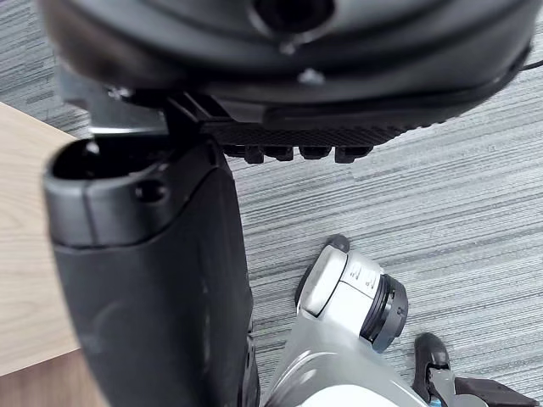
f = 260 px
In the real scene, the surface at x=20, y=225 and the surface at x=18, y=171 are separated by 9.5 cm, point to point.
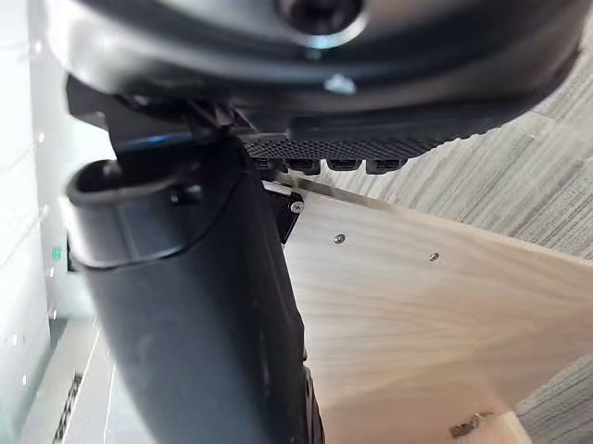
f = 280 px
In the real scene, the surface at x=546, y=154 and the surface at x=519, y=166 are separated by 6.4 cm, point to point.
